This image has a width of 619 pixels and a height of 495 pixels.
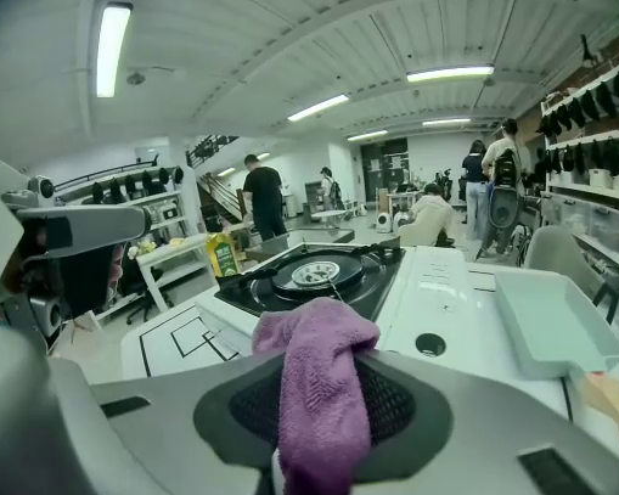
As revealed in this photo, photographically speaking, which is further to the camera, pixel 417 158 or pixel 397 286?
pixel 417 158

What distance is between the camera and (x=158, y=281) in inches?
100.49

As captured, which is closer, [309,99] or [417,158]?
[309,99]

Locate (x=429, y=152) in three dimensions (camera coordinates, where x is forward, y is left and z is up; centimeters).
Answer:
(469.4, -367.2, 301.7)

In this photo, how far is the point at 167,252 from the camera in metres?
1.478

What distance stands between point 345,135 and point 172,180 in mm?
4866

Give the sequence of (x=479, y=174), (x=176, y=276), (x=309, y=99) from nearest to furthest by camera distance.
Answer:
(x=479, y=174) → (x=176, y=276) → (x=309, y=99)

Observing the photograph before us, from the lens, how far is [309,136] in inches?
195.32

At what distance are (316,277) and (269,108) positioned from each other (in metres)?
4.504

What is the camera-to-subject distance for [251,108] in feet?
10.795

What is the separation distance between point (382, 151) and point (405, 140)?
0.812 metres

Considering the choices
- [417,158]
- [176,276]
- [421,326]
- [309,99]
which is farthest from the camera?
[417,158]

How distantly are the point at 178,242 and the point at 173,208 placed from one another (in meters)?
1.534

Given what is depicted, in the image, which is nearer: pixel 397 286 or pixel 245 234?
pixel 397 286

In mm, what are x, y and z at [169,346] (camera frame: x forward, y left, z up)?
(265, 256, -173)

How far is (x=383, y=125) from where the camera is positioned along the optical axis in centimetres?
456.1

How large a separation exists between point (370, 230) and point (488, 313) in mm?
3897

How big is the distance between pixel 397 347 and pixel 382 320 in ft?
0.105

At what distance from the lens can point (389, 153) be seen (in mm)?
5219

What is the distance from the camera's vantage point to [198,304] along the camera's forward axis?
0.235 meters

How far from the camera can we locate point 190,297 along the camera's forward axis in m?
2.286

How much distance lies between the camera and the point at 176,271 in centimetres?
286.8

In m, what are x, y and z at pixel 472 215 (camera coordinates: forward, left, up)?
(2.315, -2.614, 0.550)
